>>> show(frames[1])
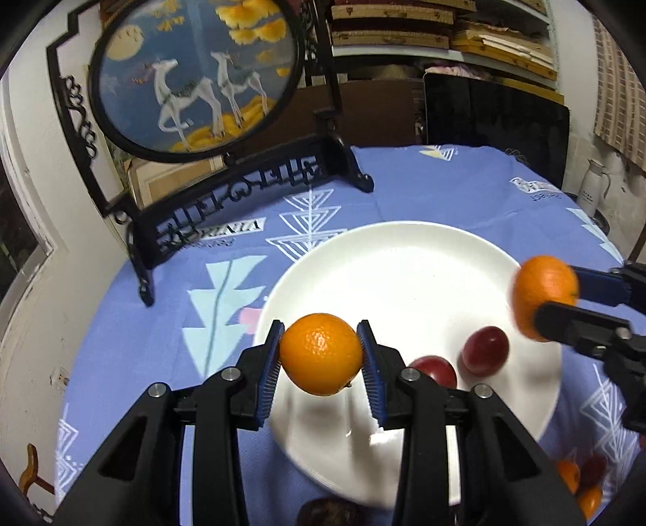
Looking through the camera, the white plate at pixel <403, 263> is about 247 mm away.
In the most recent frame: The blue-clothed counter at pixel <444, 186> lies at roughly 368 mm from the camera.
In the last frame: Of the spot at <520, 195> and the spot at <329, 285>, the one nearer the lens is the spot at <329, 285>.
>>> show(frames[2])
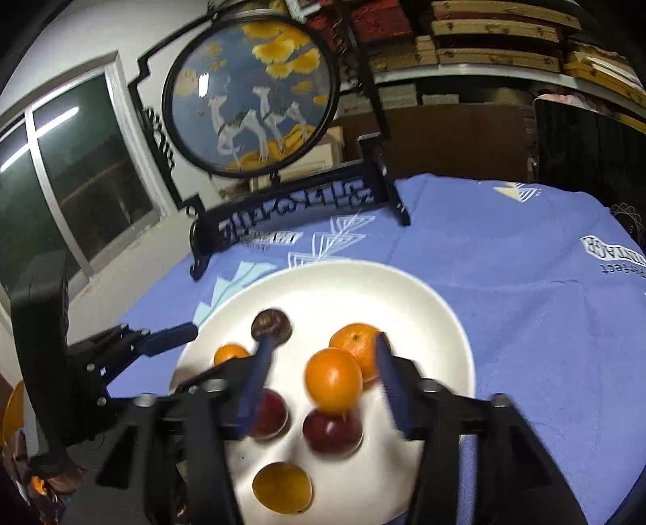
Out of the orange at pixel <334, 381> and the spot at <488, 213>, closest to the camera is the orange at pixel <334, 381>.
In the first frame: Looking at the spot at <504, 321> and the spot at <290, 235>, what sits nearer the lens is the spot at <504, 321>.
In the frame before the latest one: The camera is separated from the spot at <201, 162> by 1004 mm.
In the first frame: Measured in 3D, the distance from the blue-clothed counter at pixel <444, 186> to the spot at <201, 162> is 1058 mm.
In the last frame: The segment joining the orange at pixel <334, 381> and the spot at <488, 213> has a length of 351 mm.
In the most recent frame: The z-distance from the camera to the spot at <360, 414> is 160 mm.
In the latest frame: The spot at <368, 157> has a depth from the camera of 375 mm.
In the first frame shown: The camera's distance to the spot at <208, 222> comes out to 361 mm.
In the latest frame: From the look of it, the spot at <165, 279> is 454 mm from the camera.
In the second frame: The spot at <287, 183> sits 399 mm from the camera.
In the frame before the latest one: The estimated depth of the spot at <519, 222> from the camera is 271 mm.
